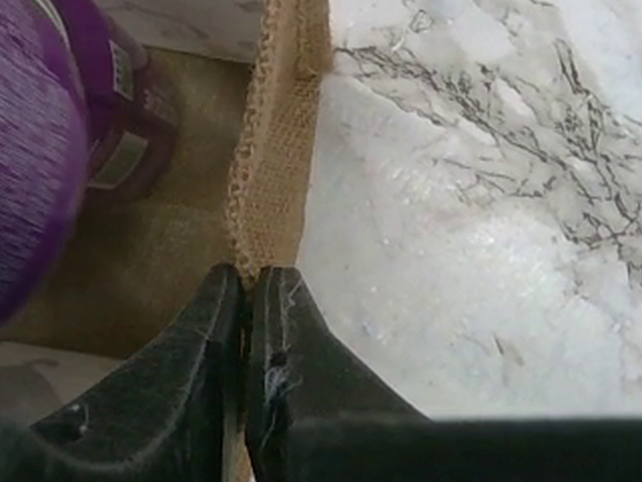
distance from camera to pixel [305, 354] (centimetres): 10.0
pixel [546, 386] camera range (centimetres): 29.7
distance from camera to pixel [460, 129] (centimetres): 29.3
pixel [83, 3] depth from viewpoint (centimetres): 18.6
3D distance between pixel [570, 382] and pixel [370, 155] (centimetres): 11.1
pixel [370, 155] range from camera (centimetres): 29.4
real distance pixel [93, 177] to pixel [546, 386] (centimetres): 18.1
